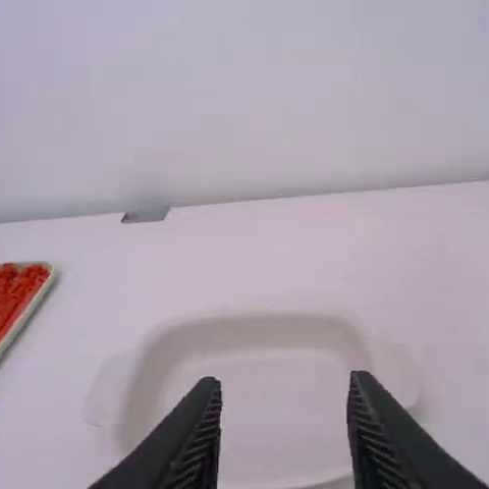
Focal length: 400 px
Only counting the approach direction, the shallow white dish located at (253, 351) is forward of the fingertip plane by 8.3 inches.
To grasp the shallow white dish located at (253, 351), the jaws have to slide left.
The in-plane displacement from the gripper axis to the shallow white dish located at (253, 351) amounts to 1.1 inches to the left and 6.5 inches down.
